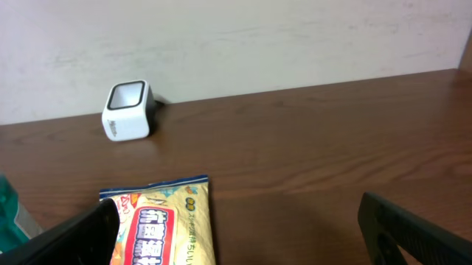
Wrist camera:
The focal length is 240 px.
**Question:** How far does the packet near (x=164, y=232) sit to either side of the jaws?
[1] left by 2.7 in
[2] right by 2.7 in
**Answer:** [1]

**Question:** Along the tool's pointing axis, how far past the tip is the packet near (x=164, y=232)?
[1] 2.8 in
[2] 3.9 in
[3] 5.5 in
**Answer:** [2]

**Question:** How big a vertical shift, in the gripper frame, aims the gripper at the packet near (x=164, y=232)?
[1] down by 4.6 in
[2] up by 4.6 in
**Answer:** [1]

